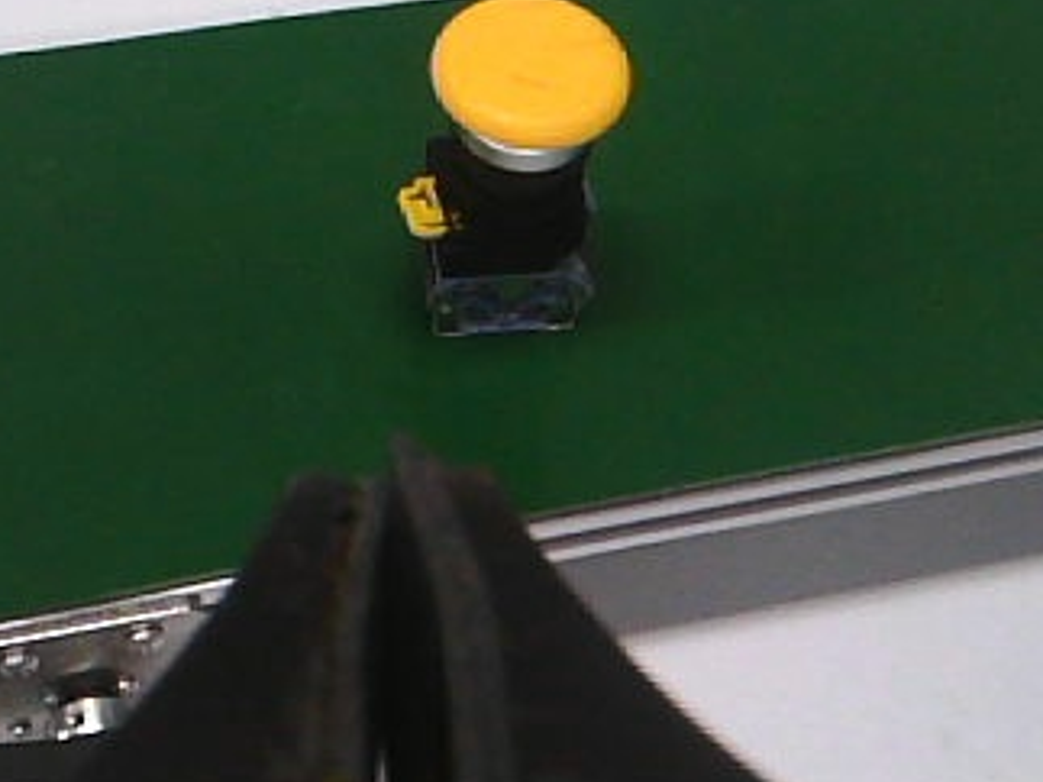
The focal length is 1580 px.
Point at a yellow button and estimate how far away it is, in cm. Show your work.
Pixel: (527, 72)
Edges: (431, 71), (631, 71)
Span in the image = 631 - 431 = 200 px
Physical span ~ 3.7 cm
Distance = focal length * physical span / span in the image = 1580 * 3.7 / 200 = 29.2 cm
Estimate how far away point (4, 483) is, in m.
0.324
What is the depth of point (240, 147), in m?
0.379
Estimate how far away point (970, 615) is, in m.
0.387
